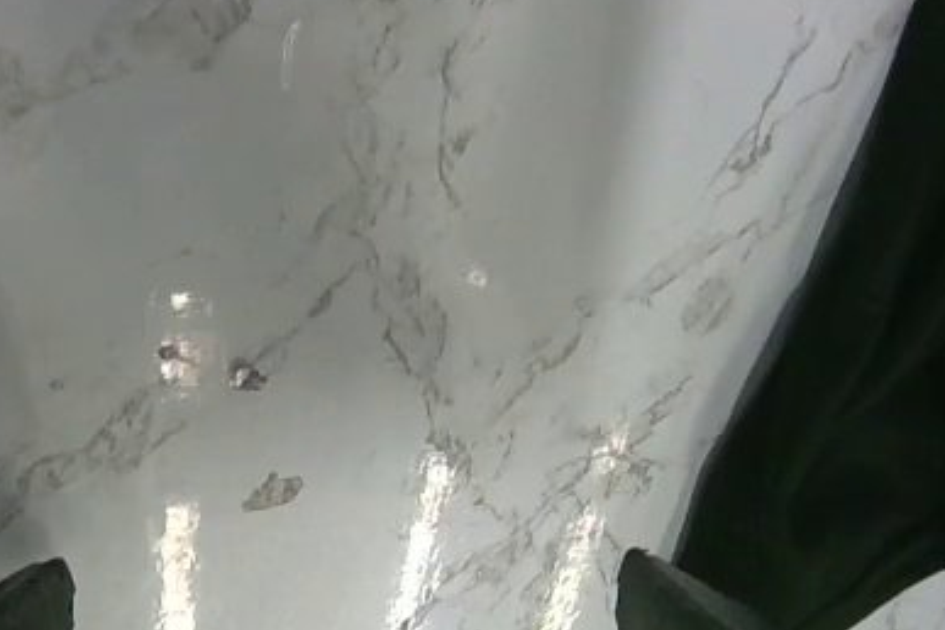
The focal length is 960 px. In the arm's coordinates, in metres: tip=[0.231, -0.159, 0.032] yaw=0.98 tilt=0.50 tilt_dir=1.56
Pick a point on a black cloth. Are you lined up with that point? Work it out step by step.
Black cloth: at (931, 406)
Where the gripper would land: (282, 491)
Error right in the image ≈ 0.153 m
Error up in the image ≈ -0.014 m, ignoring height (the point only appears above the landing spot because of the viewpoint)
Image right, in the arm's axes = (cos(yaw), sin(yaw)) = (cos(0.98), sin(0.98)) = (0.557, 0.830)
Image up, in the arm's axes = (-sin(yaw), cos(yaw)) = (-0.830, 0.557)
Move = error right · image right + error up · image up = 0.153 · (0.557, 0.830) + (-0.014) · (-0.830, 0.557) = (0.097, 0.119) m
New position = tip + move = (0.231, -0.159) + (0.097, 0.119) = (0.328, -0.040) m
Length of the move = √(0.097² + 0.119²) = 0.154 m
Lined up (within 0.02 m)? 0.154 ≥ 0.02, so no
